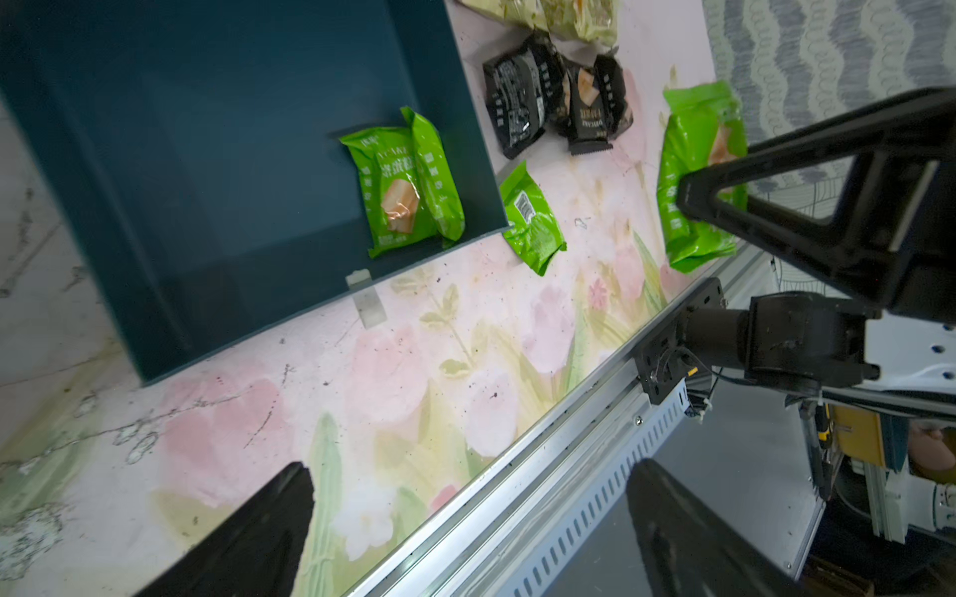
The arm brings its fingertips to the black packet located at 523,75 by translating the gripper 39 mm right, 109 mm up and 232 mm forward.
Distance from the fingertips to the green cookie packet located at 536,239: 207 mm.
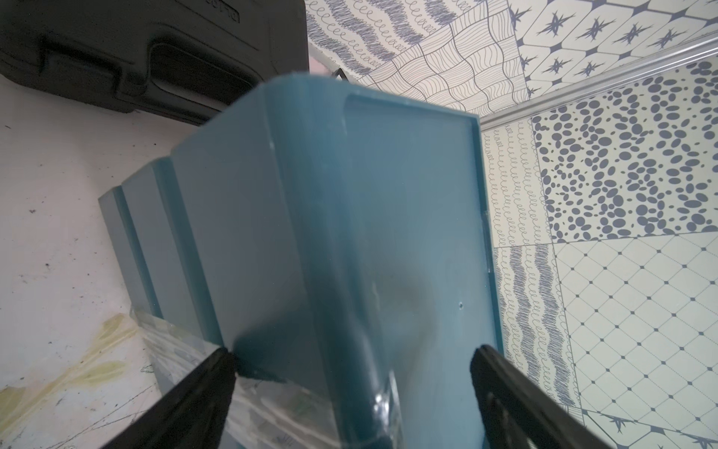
The arm brings its fingertips to the black case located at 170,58 by translating the gripper 152 mm left, 105 mm up and 180 mm forward.
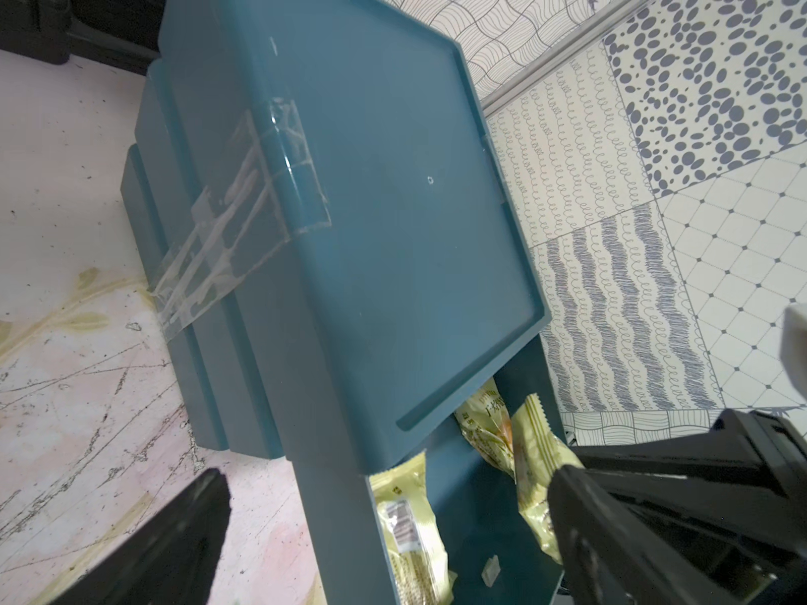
The arm brings its fingertips to the gold packet located at 405,515 by translating the gripper 8 mm right, 91 mm down and 49 mm forward.
